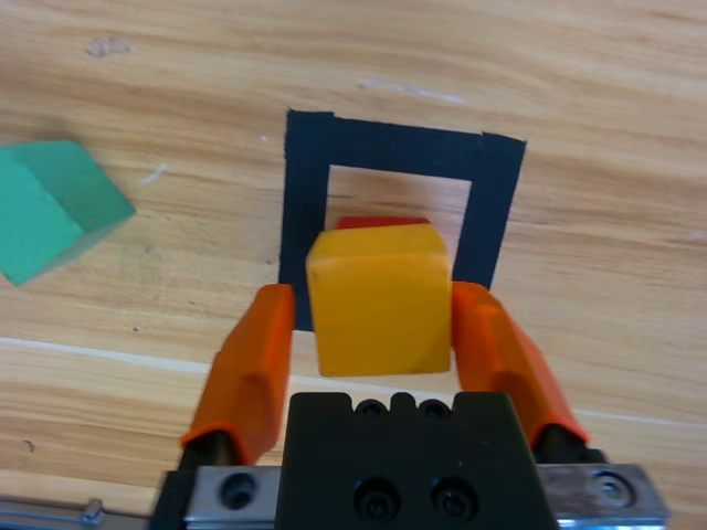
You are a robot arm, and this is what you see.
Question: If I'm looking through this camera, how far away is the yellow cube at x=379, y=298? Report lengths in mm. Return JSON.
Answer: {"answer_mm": 124}

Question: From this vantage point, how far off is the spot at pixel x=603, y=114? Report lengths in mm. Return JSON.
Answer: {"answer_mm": 179}

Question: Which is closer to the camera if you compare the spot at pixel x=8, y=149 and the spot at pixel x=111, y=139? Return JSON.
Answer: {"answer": "spot at pixel x=8, y=149"}

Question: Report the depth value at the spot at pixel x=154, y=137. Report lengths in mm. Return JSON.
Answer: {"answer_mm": 189}

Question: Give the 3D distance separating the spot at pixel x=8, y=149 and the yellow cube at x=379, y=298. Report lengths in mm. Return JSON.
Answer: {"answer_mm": 144}

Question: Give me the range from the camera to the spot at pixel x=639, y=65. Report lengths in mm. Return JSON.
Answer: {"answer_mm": 172}

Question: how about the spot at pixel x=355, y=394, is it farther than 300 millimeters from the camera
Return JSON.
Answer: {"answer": false}

